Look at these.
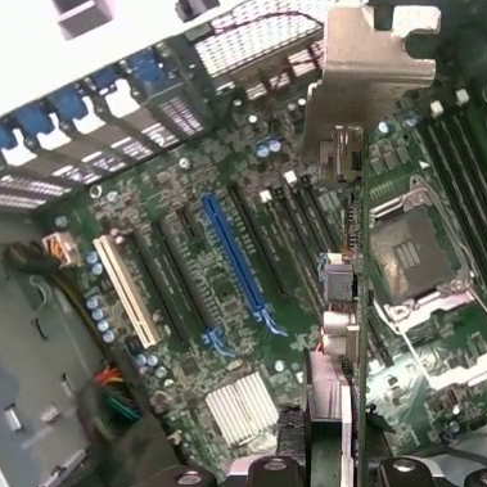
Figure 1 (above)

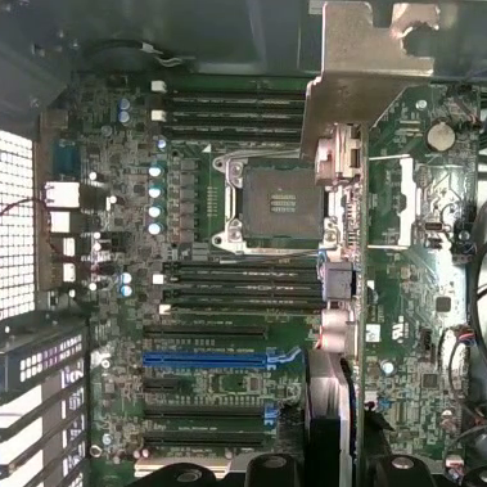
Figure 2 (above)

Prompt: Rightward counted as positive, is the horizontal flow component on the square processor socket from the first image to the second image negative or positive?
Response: negative

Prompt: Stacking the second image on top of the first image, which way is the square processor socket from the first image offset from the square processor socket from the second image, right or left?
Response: right

